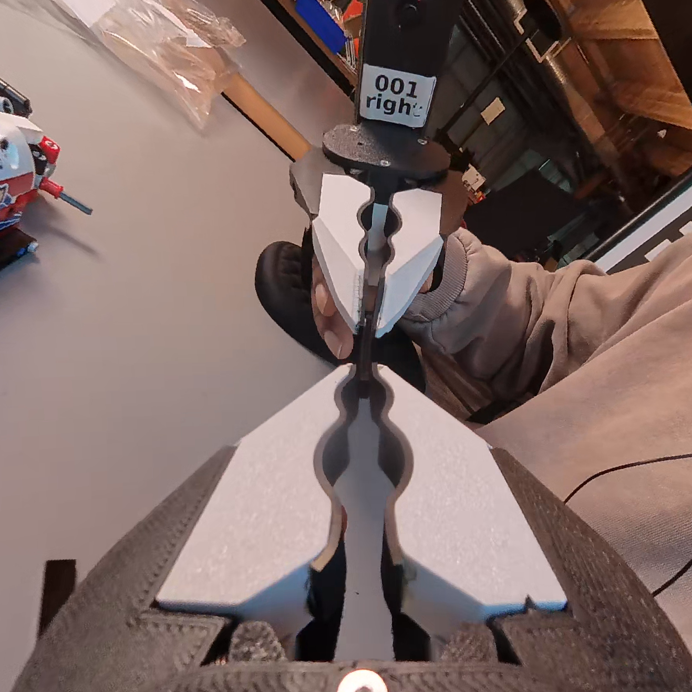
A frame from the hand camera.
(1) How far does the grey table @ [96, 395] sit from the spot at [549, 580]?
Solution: 184 millimetres
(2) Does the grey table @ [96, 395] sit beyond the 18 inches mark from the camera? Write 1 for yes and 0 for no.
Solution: 0
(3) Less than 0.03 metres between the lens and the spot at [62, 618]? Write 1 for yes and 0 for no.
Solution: 0
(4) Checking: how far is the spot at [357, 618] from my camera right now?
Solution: 187 millimetres
